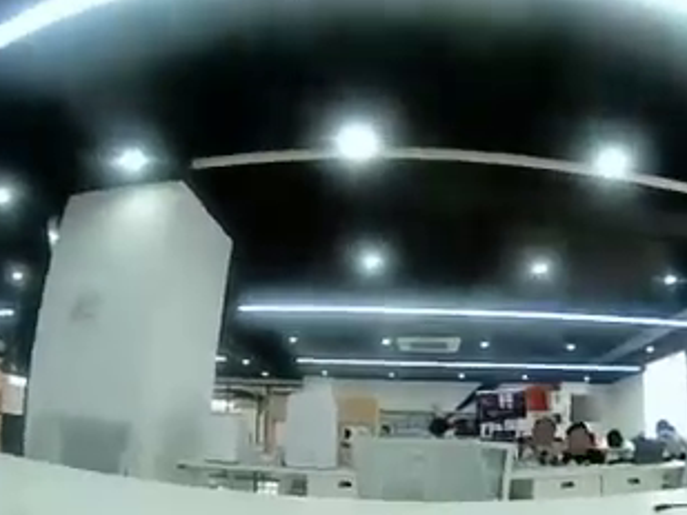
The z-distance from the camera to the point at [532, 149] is 3.16 m.
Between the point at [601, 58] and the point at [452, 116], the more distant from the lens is the point at [452, 116].
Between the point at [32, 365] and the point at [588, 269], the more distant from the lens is the point at [588, 269].
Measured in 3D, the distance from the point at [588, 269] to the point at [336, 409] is 3.49 m.
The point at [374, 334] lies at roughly 5.85 m from the camera.
